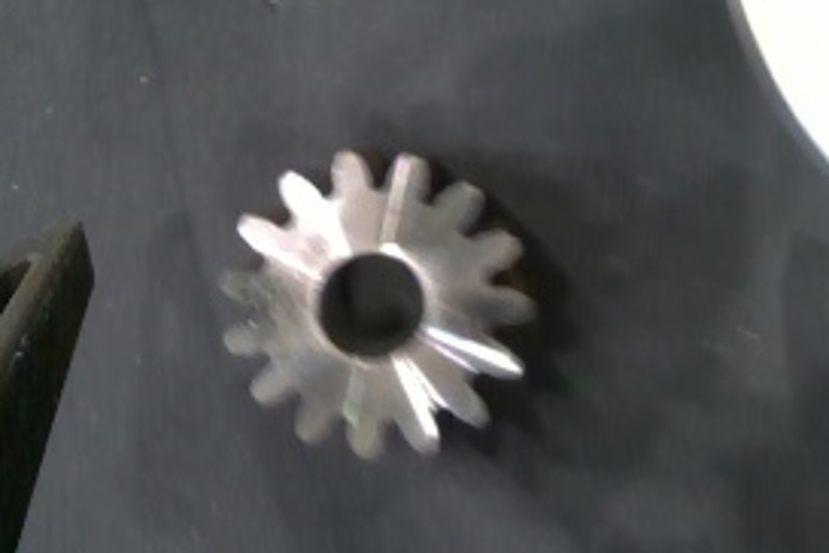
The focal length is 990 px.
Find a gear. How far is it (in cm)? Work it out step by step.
Pixel: (375, 299)
Edges: (251, 310), (527, 296)
Size in pixels = √((527 − 251)² + (310 − 296)²) = 276 px
Real size ≈ 3.9 cm
Distance = focal length × real size ÷ size in pixels = 990 × 3.9 ÷ 276 = 14.0 cm
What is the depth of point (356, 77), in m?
0.153
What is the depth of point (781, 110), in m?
0.148
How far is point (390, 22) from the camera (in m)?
0.151
